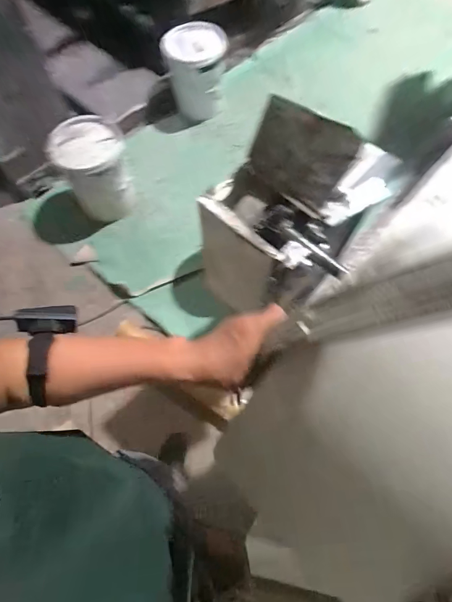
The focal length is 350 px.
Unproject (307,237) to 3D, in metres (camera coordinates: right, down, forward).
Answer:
(0.178, -0.139, 0.766)

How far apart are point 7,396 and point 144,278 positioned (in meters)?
1.339

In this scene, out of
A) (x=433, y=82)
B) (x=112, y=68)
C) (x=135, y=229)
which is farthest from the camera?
(x=433, y=82)

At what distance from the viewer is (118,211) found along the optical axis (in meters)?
1.673

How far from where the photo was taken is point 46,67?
213.5cm

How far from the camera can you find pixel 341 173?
764 millimetres

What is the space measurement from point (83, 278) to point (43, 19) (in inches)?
67.75

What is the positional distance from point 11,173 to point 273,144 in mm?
1508

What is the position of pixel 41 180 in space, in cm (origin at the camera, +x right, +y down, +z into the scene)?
(-91.7, -60.1, 175.2)

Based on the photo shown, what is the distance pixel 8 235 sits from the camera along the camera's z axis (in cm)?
175.4

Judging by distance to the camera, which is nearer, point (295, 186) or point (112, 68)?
point (295, 186)

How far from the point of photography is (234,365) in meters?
0.414

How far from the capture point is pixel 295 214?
760mm

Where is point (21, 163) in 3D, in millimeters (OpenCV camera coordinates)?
(-966, -648, 1662)

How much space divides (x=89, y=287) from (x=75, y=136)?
25.91 inches

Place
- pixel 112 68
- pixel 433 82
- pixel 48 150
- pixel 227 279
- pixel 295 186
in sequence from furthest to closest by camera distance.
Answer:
pixel 433 82 → pixel 112 68 → pixel 48 150 → pixel 227 279 → pixel 295 186

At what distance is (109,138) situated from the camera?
1.496 meters

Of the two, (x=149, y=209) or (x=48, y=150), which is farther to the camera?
(x=149, y=209)

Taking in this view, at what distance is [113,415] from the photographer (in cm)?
136.1

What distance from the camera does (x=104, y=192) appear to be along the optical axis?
1571 mm

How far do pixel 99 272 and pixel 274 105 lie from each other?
1196mm

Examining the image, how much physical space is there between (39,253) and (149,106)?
3.470ft

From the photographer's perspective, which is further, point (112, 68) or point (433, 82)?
point (433, 82)
